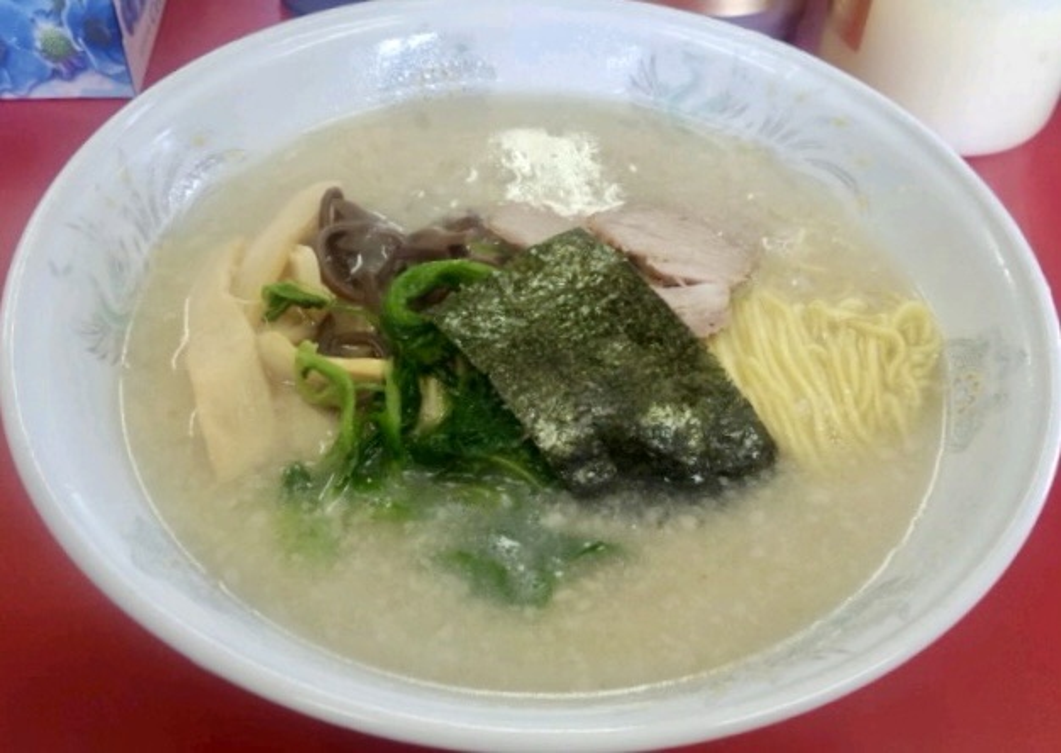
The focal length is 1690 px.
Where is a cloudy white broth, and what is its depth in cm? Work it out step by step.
Location: (658, 545)
Edge pixels: (122, 382), (929, 463)
Size in pixels = sqrt((929 - 122)^2 + (463 - 382)^2) = 811 px
Real size: about 15.9 cm
Depth = focal length * real size / size in pixels = 1690 * 15.9 / 811 = 33.1 cm
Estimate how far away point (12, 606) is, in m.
0.33
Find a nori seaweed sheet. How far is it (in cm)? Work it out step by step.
Location: (605, 372)
Edge pixels: (477, 284), (748, 474)
Size in pixels = sqrt((748 - 477)^2 + (474 - 284)^2) = 331 px
Real size: about 6.5 cm
Depth = focal length * real size / size in pixels = 1690 * 6.5 / 331 = 33.2 cm
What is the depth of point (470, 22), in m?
0.42
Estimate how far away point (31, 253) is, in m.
0.33
